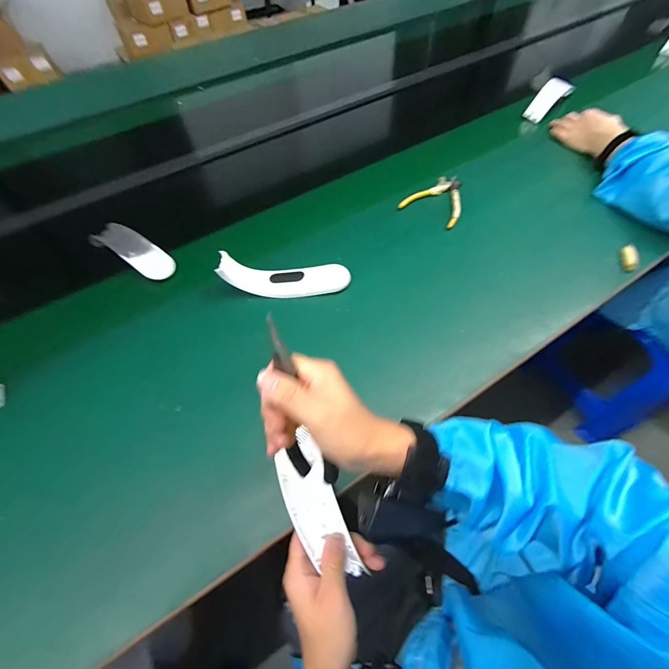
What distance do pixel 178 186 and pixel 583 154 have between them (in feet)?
4.895

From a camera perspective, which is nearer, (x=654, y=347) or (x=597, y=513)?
(x=597, y=513)

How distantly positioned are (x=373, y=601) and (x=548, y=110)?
1091 mm

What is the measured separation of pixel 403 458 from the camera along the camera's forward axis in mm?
257

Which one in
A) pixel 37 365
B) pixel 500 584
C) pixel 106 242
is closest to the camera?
pixel 500 584

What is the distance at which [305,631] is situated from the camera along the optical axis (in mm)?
292

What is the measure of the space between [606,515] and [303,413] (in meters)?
0.229

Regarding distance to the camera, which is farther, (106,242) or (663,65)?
(663,65)

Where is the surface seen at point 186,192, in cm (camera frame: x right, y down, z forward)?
(-68.8, -66.3, 152.0)

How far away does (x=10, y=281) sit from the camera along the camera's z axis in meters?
0.862

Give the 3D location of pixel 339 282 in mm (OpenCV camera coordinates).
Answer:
(7, -83, 526)

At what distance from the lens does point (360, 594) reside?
18.06 inches

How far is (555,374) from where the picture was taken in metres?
1.037

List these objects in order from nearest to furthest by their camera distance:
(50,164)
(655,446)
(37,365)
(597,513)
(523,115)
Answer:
(597,513)
(37,365)
(523,115)
(50,164)
(655,446)

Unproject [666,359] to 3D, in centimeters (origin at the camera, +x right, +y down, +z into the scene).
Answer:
(82.4, 6.1, 81.0)

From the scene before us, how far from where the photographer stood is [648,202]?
55.3 centimetres

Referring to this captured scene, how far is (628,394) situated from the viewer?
899 mm

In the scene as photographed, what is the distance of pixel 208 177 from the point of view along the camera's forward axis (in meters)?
1.565

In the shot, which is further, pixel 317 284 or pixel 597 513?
pixel 317 284

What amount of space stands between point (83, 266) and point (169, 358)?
2.245ft

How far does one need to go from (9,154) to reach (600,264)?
1.480m

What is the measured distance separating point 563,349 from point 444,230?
27.71 inches

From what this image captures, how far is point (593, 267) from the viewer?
21.20 inches
